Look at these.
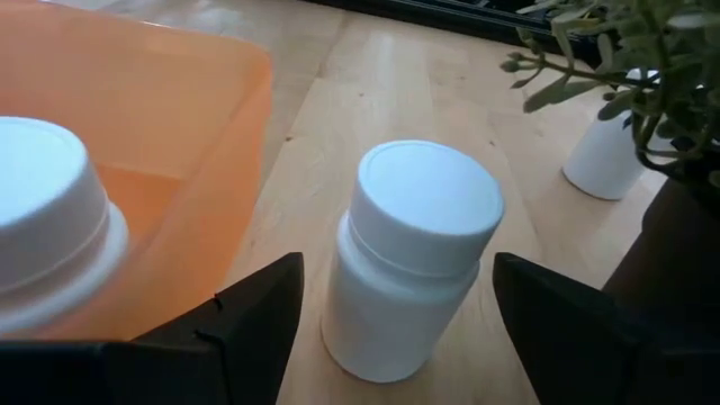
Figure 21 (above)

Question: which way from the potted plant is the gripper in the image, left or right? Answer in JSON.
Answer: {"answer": "left"}

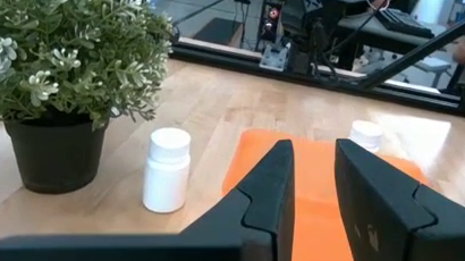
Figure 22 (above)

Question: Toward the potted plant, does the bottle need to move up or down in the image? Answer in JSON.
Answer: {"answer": "up"}

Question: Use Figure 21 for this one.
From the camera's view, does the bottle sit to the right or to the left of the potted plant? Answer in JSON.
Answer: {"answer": "left"}

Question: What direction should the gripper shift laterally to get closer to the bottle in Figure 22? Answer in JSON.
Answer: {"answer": "left"}

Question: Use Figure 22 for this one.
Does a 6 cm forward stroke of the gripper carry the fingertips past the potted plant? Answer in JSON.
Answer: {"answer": false}

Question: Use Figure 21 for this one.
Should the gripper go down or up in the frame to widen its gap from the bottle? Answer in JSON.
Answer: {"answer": "down"}

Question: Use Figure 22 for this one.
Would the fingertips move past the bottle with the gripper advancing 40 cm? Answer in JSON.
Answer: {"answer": true}

